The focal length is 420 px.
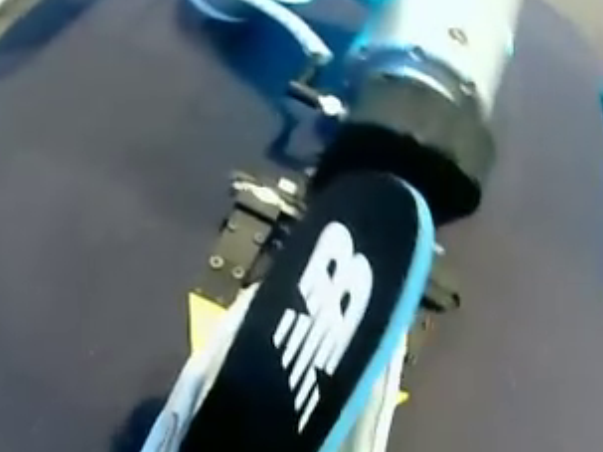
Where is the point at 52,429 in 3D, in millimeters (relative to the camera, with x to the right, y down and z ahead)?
(-142, 108, 185)

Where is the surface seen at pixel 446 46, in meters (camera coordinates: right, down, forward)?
(0.081, -0.105, 0.213)

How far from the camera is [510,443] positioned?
9.51 inches

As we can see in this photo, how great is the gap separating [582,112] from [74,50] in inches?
22.18

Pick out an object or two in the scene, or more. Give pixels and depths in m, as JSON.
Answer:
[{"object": "black insole", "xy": [307, 353], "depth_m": 0.120}]

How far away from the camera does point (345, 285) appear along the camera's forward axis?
12.3 cm

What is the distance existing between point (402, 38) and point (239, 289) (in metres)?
0.16

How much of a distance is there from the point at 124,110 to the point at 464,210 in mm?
240

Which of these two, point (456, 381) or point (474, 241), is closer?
point (456, 381)

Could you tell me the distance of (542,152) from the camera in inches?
14.81

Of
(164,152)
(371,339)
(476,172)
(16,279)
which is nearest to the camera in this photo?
(371,339)

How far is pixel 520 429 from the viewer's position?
9.76 inches

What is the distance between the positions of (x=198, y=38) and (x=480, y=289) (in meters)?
0.30

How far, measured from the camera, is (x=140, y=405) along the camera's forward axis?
0.669ft

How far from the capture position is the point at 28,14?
31.5cm

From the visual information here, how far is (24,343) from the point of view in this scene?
202 mm

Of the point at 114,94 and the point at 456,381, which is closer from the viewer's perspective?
the point at 456,381

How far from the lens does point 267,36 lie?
346mm
